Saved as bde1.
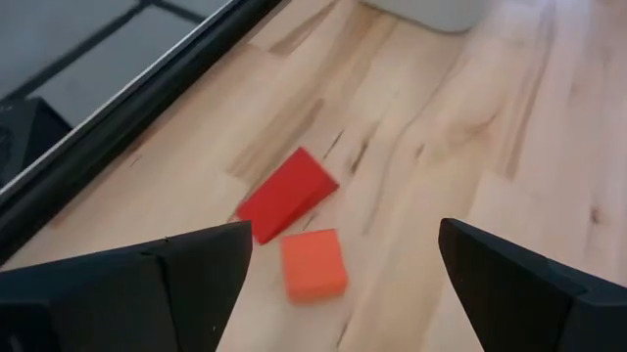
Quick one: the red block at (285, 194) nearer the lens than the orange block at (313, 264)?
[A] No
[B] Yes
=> A
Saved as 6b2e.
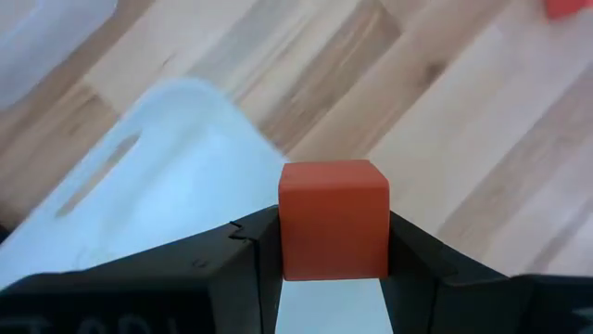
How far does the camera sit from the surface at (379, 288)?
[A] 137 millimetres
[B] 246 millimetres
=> B
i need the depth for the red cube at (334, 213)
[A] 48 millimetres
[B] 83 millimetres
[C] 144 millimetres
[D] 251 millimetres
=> B
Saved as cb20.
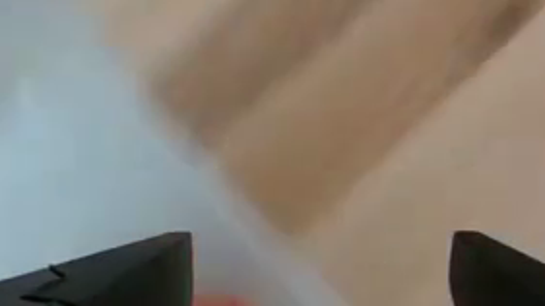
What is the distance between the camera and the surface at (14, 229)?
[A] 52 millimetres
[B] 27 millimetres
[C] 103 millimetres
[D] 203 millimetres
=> D
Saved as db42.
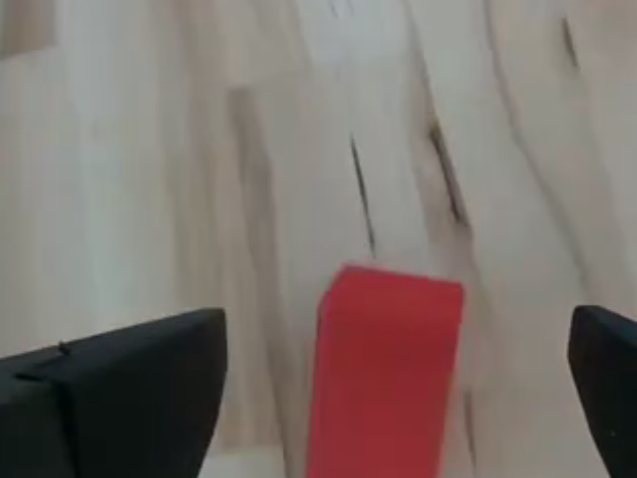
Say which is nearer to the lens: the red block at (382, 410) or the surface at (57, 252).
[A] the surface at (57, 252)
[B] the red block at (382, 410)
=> B
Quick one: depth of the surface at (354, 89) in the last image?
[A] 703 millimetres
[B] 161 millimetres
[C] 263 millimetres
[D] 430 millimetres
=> B
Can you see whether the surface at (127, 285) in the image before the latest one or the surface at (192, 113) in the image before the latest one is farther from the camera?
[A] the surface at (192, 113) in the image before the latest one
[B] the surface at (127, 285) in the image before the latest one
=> A
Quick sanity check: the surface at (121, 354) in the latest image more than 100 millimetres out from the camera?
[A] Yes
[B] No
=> B
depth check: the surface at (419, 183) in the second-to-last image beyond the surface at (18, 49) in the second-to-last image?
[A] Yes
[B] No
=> A
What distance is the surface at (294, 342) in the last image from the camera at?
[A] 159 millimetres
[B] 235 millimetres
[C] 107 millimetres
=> A
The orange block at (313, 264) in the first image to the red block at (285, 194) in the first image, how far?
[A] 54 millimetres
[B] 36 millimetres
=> A
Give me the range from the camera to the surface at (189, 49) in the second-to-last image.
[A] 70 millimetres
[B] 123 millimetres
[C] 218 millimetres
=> C
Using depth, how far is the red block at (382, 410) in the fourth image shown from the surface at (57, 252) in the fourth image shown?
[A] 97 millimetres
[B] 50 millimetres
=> A
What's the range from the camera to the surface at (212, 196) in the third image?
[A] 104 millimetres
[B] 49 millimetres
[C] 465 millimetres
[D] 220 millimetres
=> D
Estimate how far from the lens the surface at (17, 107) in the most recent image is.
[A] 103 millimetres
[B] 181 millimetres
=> B
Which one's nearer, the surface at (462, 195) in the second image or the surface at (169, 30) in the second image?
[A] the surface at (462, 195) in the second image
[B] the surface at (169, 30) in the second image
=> B
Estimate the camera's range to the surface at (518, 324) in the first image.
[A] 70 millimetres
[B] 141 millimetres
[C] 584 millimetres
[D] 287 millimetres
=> A
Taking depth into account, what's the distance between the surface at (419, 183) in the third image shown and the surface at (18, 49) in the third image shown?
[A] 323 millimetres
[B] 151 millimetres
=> B
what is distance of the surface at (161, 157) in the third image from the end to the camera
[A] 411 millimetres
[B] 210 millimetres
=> B
